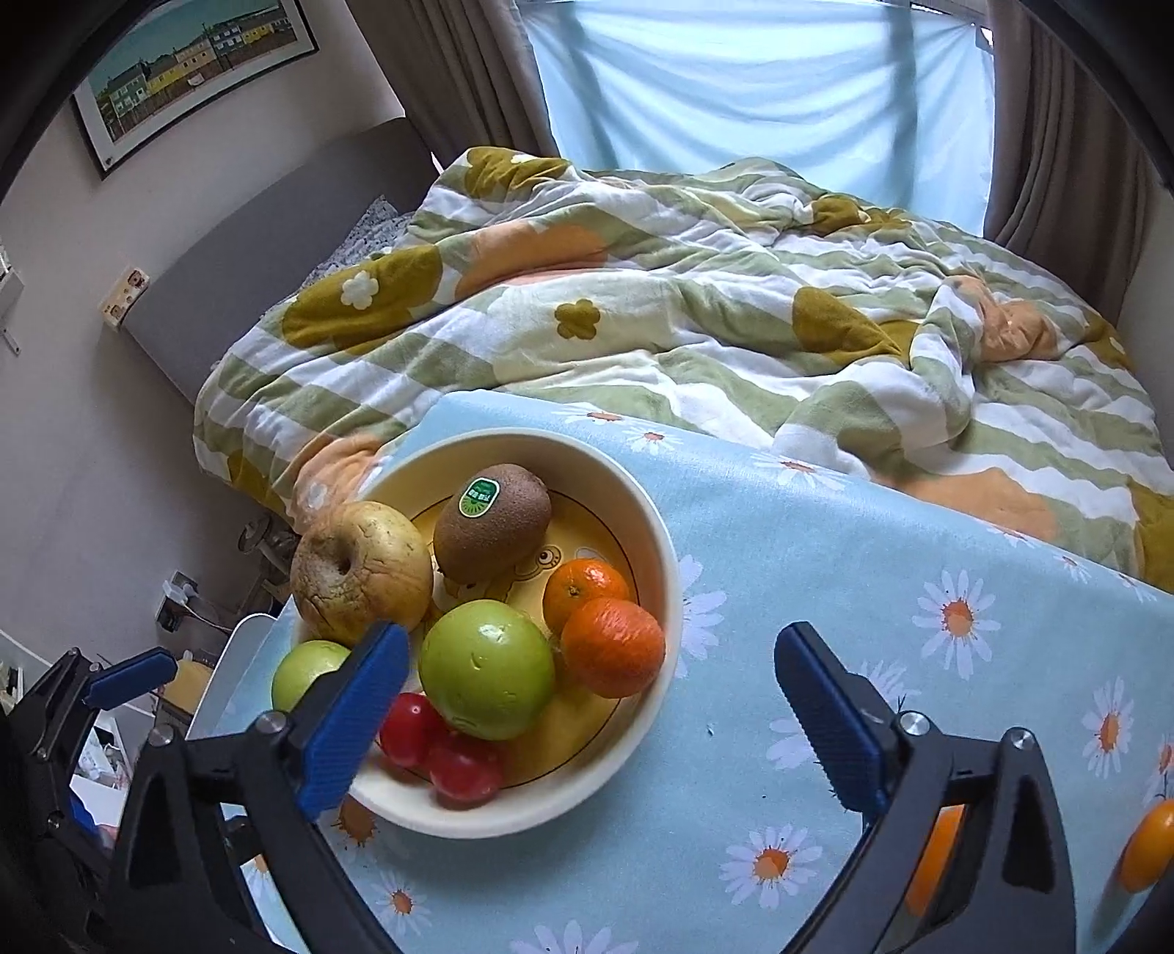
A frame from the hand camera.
Operator: With respect to the light blue daisy cloth located at (844, 588), is the wrinkled brown apple on the right or the left as seen in the photo? Format: JSON
Robot: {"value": "left"}
Operator: Toward the light blue daisy cloth located at (844, 588): must the cream bowl located at (661, 558) shift left or right in the frame? Format: JSON
Robot: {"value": "right"}
Operator: In the robot's view, is the kiwi narrower than 1.3 in? Format: JSON
Robot: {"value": false}
Operator: To get to the kiwi, must the light blue daisy cloth located at (844, 588) move right or left in the picture? Format: JSON
Robot: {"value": "left"}
